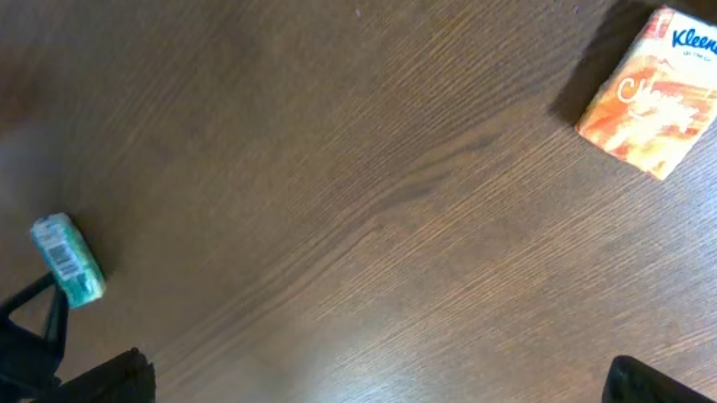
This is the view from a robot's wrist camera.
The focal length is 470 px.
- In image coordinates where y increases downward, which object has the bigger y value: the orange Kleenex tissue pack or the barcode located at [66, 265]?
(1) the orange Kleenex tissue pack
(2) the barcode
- (2) the barcode
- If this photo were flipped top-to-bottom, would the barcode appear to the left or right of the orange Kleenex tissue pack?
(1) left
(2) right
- (1) left
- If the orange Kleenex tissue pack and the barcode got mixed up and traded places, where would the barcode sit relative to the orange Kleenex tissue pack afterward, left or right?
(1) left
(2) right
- (2) right
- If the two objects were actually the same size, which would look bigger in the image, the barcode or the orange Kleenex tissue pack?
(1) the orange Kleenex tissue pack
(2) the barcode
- (1) the orange Kleenex tissue pack
